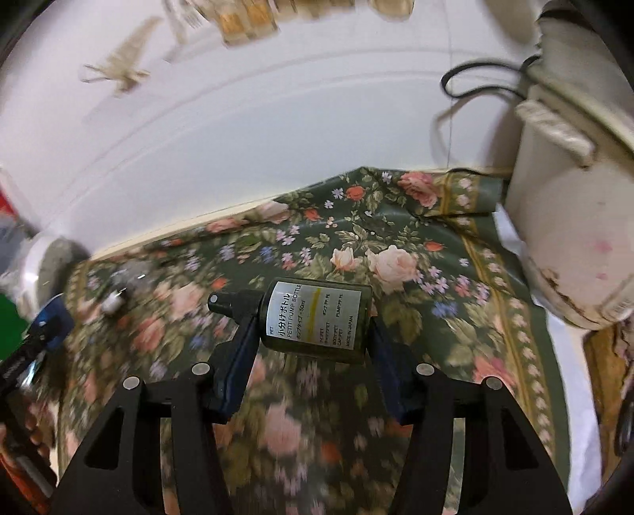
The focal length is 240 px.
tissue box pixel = not in view
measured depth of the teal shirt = no teal shirt in view
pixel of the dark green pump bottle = [317, 321]
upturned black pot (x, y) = not visible
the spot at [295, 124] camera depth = 250 mm
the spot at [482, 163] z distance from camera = 277 mm
